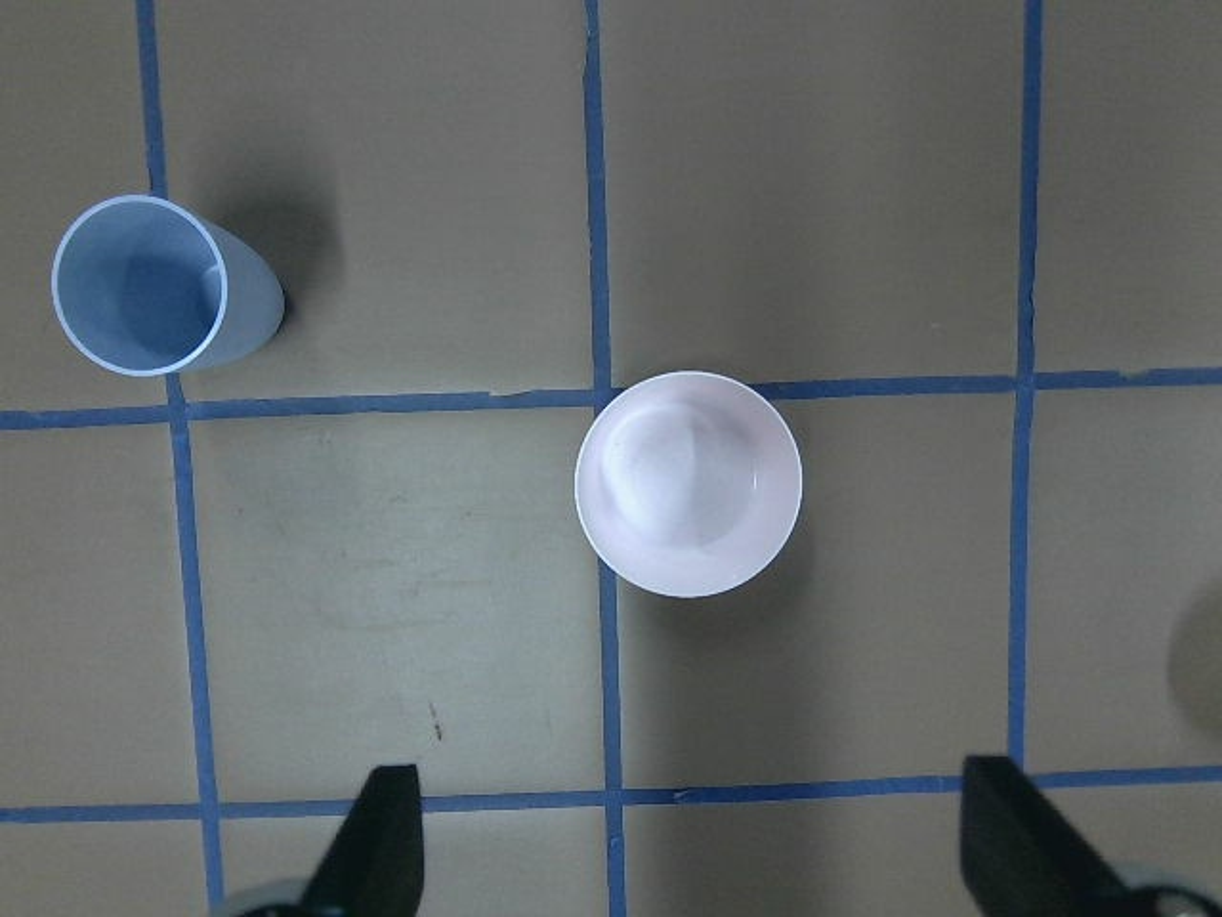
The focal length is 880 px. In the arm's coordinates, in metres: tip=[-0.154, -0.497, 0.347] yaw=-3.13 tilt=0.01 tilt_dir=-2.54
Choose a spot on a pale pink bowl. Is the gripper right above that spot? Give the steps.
Pale pink bowl: pixel (690, 482)
Where the gripper would land: (634, 500)
Error right in the image ≈ 0.031 m
Error up in the image ≈ 0.011 m
Image right, in the arm's axes = (cos(yaw), sin(yaw)) = (cos(-3.13), sin(-3.13)) = (-1.000, -0.012)
Image up, in the arm's axes = (-sin(yaw), cos(yaw)) = (0.012, -1.000)
Move = error right × image right + error up × image up = 0.031 × (-1.000, -0.012) + 0.011 × (0.012, -1.000) = (-0.031, -0.011) m
Target = tip + move = (-0.154, -0.497) + (-0.031, -0.011) = (-0.185, -0.508) m
Length of the move = √((-0.031)² + (-0.011)²) = 0.033 m
Lined up (within 0.02 m)? 0.033 ≥ 0.02, so no
